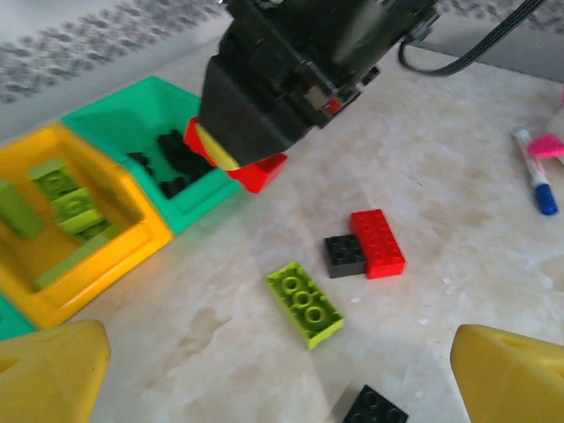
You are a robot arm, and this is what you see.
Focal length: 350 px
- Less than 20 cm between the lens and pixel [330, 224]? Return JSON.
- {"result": false}
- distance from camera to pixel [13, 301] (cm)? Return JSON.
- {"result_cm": 24.3}
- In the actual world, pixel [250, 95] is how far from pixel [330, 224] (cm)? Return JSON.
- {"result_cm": 19.9}
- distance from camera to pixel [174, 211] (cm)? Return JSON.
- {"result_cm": 31.0}
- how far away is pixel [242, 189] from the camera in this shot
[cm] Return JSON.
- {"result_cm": 38.9}
